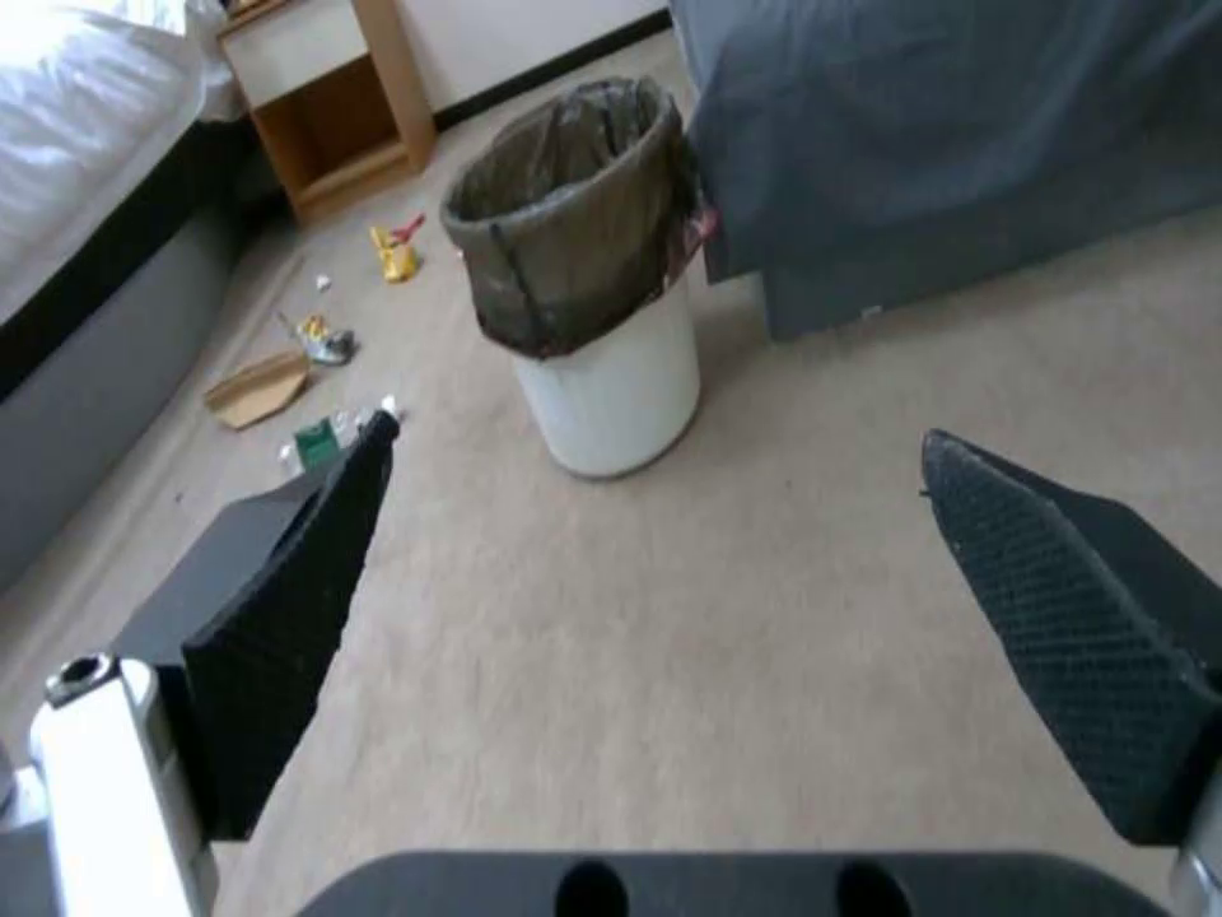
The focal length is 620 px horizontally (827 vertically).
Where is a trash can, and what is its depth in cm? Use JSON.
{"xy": [567, 220], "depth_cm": 53.8}
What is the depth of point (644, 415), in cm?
66.7
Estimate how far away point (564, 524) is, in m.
0.681
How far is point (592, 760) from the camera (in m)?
0.495
